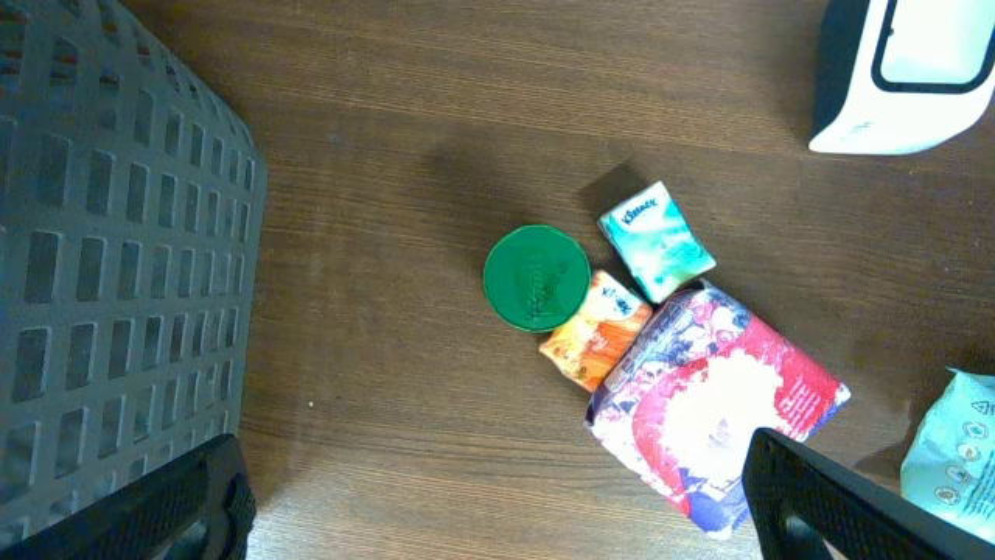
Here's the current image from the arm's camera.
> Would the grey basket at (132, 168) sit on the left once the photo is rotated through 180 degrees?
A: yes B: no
B: no
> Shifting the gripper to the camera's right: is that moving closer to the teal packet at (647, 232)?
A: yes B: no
A: yes
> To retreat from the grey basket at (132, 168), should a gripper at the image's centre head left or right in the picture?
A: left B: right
B: right
